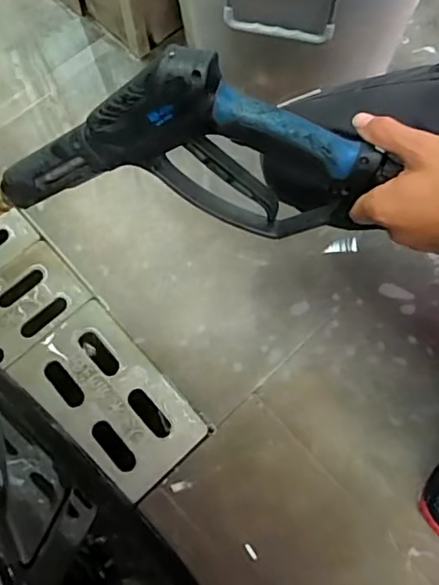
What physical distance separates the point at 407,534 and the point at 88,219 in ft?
1.99

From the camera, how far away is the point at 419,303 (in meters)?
0.80

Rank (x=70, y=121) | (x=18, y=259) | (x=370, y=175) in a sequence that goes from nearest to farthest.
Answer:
1. (x=370, y=175)
2. (x=18, y=259)
3. (x=70, y=121)

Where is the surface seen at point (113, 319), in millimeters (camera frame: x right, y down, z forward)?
(-153, 38, 807)

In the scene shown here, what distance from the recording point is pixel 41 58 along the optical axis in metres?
0.99

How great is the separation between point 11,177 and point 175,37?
2.089ft

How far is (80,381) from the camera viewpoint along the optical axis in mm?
776

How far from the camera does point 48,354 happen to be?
791 millimetres

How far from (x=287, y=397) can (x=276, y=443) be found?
0.06m

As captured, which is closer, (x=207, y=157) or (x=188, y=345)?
(x=207, y=157)

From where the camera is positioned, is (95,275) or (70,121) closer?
(95,275)

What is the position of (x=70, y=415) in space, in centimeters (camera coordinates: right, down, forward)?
(-19.9, 16.3, 75.5)

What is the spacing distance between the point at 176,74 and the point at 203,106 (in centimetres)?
2.8

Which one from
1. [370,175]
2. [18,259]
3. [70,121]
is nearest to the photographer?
[370,175]

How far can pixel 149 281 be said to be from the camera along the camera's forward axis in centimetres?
82.6

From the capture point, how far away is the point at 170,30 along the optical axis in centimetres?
96.9

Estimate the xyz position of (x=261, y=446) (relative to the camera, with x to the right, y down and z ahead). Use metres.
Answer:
(0.054, 0.196, 0.739)

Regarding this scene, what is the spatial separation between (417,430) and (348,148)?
478 millimetres

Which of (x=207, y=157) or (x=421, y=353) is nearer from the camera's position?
(x=207, y=157)

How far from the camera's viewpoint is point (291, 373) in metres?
0.77

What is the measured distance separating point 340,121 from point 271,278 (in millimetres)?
317

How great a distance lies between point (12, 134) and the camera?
0.93 meters

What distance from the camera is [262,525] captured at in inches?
28.11
